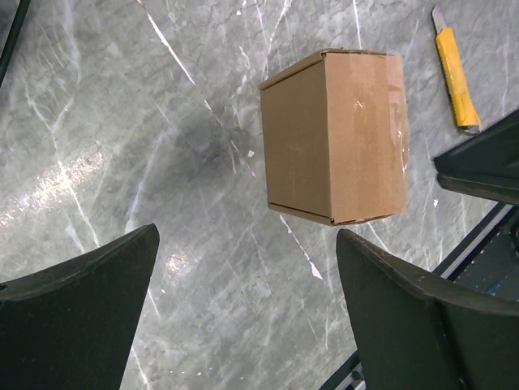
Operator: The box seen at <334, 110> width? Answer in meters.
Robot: 0.118 m
